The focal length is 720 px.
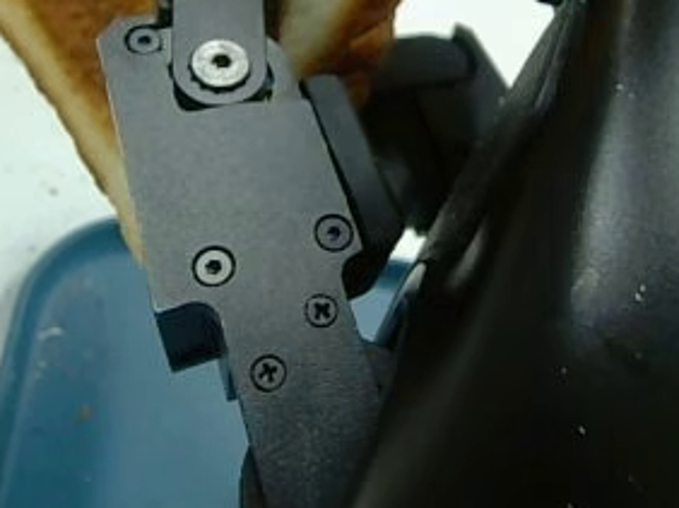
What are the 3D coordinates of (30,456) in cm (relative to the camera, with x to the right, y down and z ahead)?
(-8.1, 5.2, 20.9)

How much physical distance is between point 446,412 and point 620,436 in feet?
0.042

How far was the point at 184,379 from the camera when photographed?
0.762 feet

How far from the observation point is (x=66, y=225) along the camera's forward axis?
236mm

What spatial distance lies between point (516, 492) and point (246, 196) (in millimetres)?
37

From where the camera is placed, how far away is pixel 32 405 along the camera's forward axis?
21.3 centimetres

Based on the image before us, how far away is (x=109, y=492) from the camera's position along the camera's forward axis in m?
0.214

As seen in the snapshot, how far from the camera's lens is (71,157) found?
245 millimetres

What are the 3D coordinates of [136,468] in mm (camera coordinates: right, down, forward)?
(-56, 58, 219)

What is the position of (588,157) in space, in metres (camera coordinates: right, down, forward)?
(0.022, -0.008, 0.061)

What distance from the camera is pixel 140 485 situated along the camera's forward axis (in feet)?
0.714

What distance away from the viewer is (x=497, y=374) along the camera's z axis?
2.25 inches

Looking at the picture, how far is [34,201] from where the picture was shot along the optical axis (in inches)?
9.21

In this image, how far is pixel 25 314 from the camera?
21.7 cm

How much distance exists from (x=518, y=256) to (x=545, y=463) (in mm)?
16
